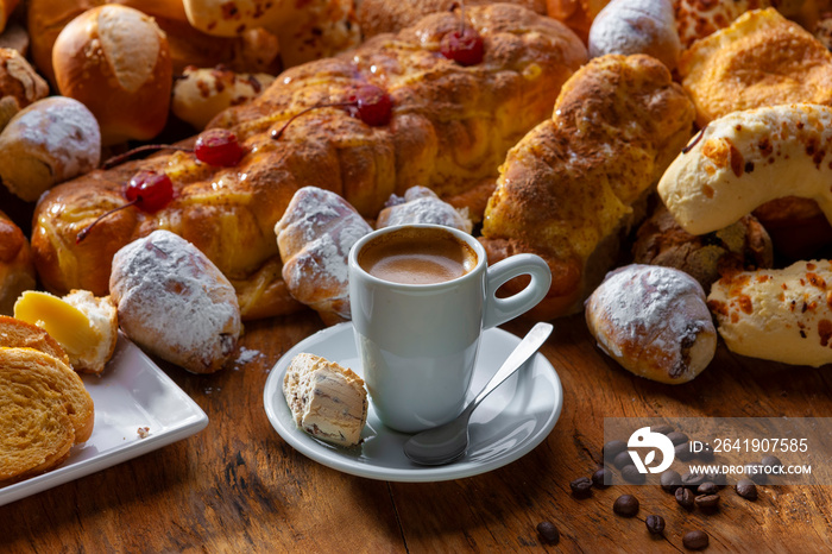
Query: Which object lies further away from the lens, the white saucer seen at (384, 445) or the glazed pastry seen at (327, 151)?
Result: the glazed pastry
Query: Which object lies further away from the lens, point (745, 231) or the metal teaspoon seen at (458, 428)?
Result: point (745, 231)
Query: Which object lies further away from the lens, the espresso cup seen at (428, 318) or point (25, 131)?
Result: point (25, 131)
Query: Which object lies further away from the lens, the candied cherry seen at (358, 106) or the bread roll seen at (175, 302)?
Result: the candied cherry
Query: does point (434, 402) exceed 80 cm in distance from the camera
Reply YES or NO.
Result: NO
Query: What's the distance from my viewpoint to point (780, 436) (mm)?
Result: 510 mm
